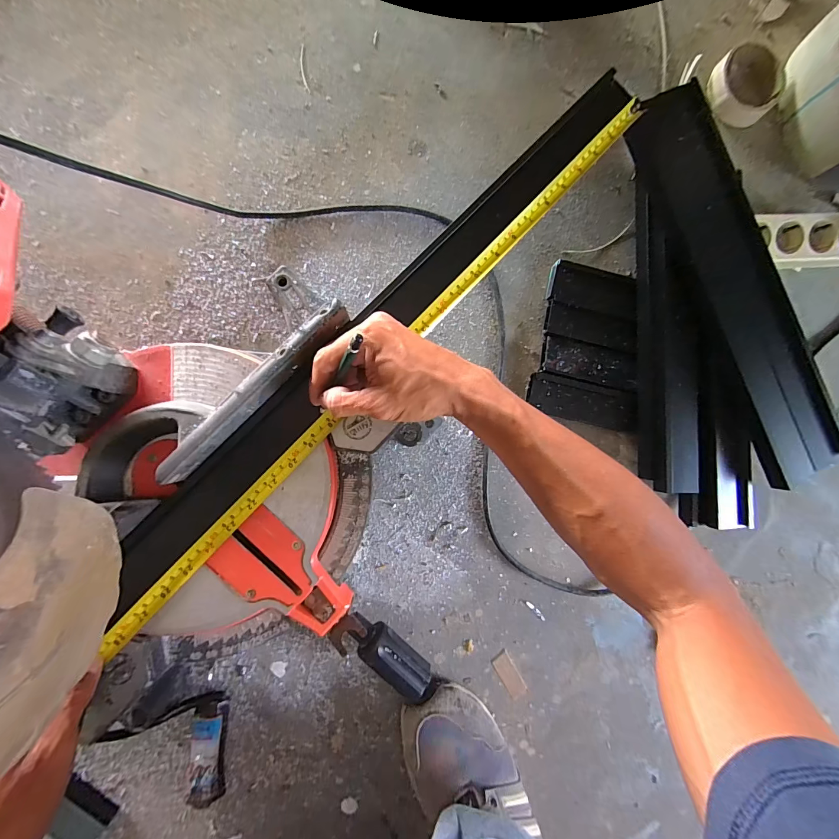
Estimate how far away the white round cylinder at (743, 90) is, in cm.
47.9
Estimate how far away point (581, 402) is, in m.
0.439
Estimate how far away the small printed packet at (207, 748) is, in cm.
39.4
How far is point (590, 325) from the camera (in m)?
0.443
